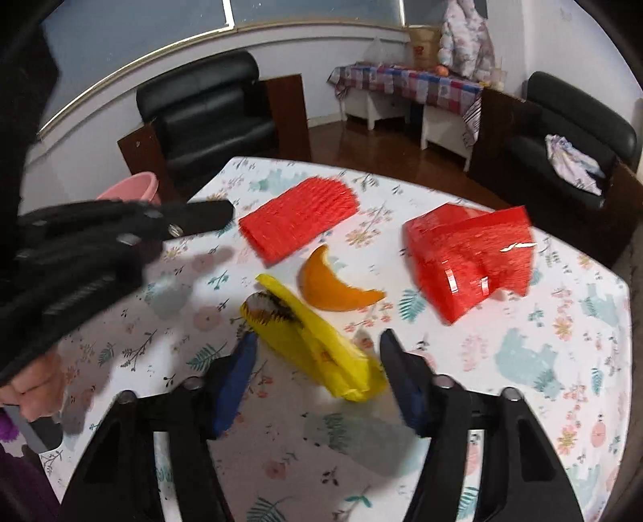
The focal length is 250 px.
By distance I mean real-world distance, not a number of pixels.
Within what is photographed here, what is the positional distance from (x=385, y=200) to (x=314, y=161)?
1.278 m

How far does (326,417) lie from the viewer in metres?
0.112

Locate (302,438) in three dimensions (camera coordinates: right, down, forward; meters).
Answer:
(-0.008, 0.084, 0.105)

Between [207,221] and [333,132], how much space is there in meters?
1.876

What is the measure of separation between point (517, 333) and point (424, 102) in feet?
4.848

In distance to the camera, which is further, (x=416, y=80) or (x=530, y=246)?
(x=416, y=80)

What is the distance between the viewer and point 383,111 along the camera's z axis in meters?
1.589

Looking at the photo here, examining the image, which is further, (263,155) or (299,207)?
(263,155)

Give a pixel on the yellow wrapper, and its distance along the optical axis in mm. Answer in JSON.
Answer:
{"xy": [314, 345], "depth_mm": 112}

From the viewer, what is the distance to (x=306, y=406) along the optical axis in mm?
117

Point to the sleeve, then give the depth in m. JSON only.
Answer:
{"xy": [299, 221], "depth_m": 0.186}

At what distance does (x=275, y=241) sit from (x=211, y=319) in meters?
0.073

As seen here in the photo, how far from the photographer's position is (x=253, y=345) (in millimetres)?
112

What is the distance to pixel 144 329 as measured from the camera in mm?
157

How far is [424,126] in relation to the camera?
1.240 meters

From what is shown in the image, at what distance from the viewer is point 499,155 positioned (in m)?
0.837

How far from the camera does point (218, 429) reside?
0.063 metres

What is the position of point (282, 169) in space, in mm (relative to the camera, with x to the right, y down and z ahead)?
(-42, -116, 261)

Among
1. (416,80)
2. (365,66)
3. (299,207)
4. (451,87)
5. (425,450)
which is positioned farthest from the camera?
(365,66)
